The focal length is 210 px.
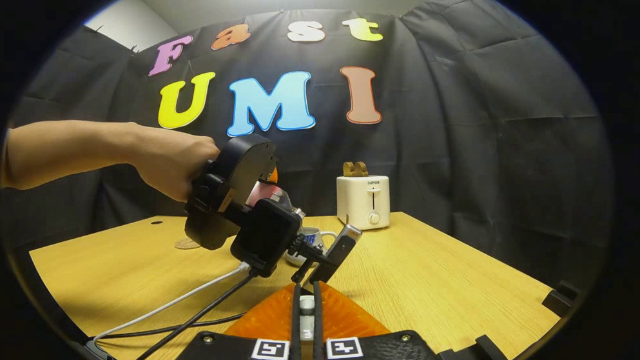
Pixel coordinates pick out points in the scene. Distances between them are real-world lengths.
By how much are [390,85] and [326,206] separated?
0.670 m

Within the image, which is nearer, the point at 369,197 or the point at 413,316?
the point at 413,316

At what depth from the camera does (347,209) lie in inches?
23.35

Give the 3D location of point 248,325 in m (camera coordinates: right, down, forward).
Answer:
(-0.034, 0.081, 0.073)

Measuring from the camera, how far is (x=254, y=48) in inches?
30.17

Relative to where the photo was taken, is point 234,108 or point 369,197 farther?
point 234,108

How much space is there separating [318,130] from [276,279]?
2.052ft

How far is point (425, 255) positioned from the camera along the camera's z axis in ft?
1.104

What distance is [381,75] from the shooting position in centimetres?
79.8

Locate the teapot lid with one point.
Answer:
(307, 305)

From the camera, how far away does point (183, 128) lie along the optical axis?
713 millimetres

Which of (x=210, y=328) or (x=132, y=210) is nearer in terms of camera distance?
(x=210, y=328)

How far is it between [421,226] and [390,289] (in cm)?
37.9

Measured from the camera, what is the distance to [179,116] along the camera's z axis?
2.329ft

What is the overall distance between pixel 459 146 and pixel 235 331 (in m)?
0.845

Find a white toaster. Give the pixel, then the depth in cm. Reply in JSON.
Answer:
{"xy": [363, 202], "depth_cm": 54.4}

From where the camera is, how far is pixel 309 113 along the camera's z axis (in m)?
0.763

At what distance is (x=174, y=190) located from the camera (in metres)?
0.155

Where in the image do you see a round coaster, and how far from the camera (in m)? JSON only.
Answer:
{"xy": [187, 243], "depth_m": 0.426}

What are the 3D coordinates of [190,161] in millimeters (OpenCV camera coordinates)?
(-114, -21, 157)
